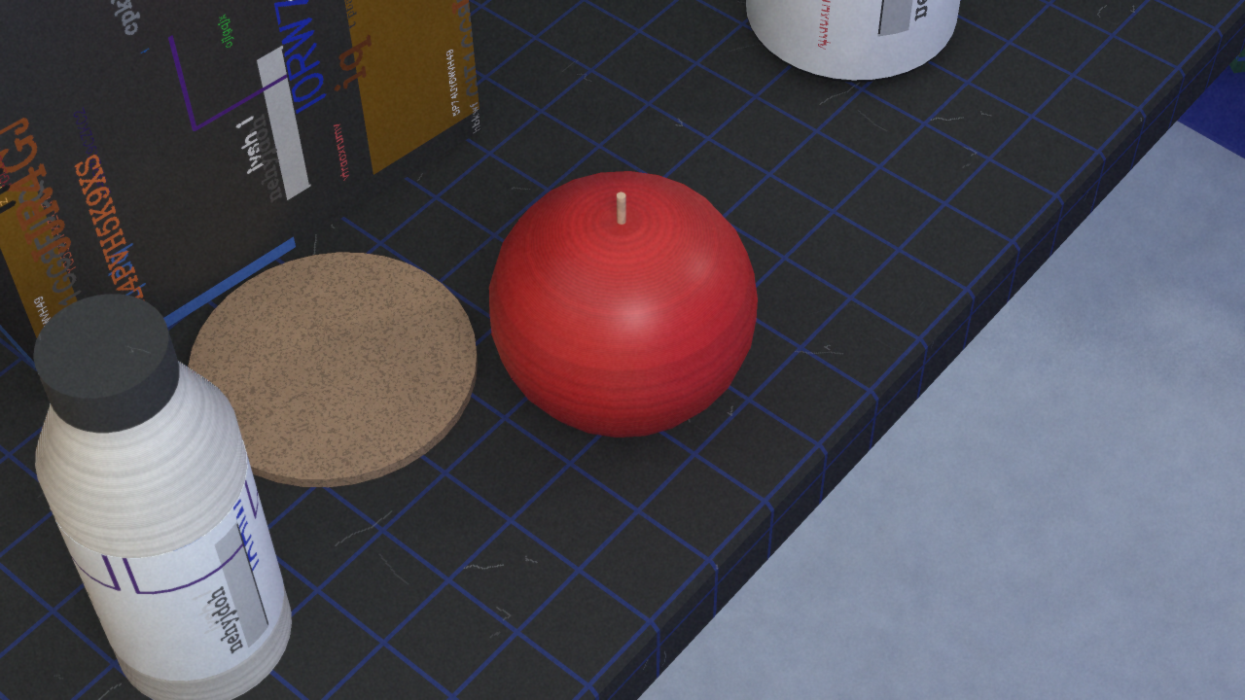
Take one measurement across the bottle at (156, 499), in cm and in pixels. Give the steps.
Physical size ≈ 4.6 cm
Edge pixels: (60, 528), (251, 471)
Size in pixels = sqrt((251 - 60)^2 + (528 - 471)^2) = 199 px
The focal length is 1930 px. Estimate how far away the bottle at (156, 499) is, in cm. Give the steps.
Distance = focal length * physical size / size in pixels = 1930 * 4.6 / 199 = 44.6 cm
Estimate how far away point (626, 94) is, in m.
0.66
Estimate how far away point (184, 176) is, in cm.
56.1
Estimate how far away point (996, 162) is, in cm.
63.7
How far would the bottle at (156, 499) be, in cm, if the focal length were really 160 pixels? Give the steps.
Distance = focal length * physical size / size in pixels = 160 * 4.6 / 199 = 3.7 cm
